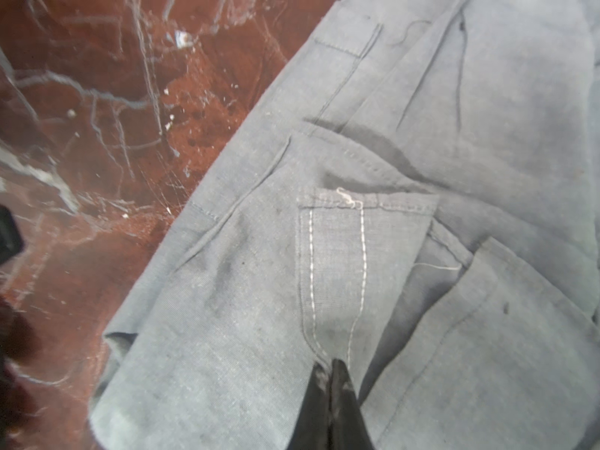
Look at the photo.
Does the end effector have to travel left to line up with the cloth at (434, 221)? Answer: No
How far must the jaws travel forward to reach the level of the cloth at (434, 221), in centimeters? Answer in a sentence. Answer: The gripper's remaining advance to be level with the cloth at (434, 221) is 5.1 cm.
